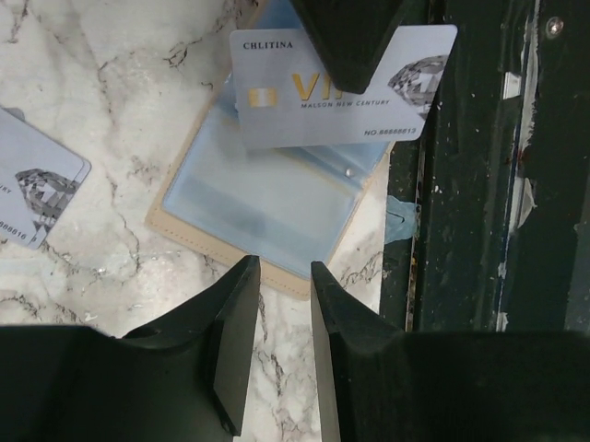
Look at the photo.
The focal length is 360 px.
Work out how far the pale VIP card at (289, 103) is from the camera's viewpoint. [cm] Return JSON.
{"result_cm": 15.0}
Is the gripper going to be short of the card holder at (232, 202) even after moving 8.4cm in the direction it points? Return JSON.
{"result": false}
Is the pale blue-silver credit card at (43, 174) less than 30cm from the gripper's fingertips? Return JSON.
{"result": true}
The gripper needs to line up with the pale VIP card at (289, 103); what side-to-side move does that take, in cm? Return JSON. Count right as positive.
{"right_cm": 0.3}
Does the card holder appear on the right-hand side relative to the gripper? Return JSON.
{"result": false}
